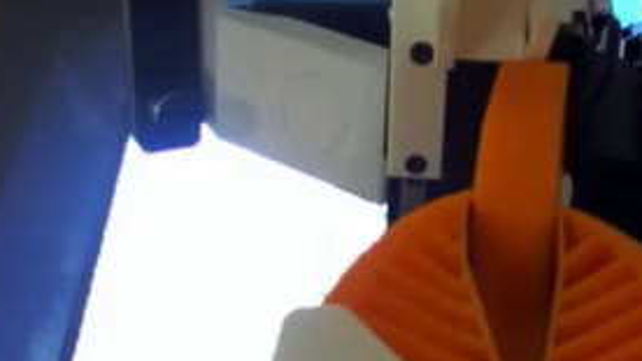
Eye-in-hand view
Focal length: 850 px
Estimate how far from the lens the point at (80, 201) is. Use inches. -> 80.1 in
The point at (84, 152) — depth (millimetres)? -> 2076 mm
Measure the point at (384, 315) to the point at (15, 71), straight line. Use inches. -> 86.2 in
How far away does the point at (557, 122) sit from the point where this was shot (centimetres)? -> 16.6 cm
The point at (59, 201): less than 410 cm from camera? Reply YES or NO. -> YES
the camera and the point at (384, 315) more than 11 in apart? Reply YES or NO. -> NO
